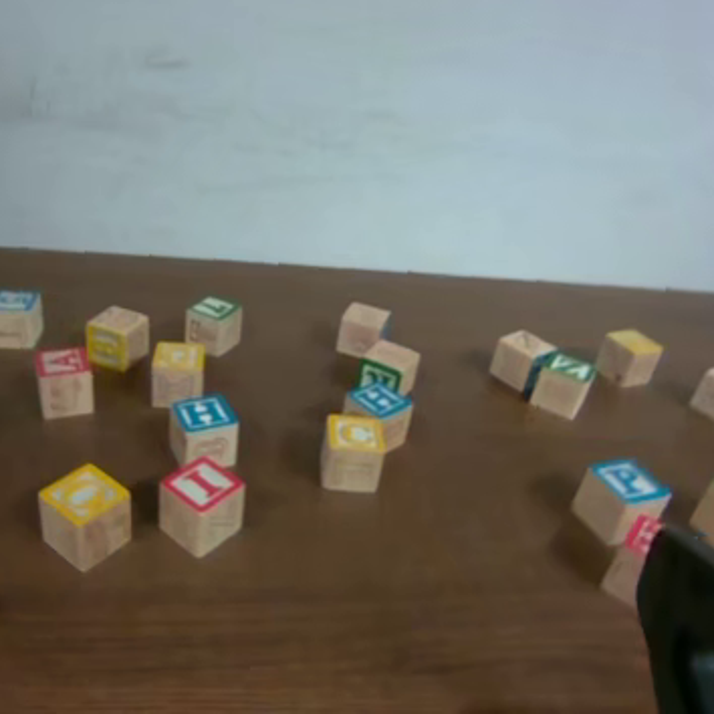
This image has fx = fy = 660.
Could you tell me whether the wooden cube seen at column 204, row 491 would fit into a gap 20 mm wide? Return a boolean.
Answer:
false
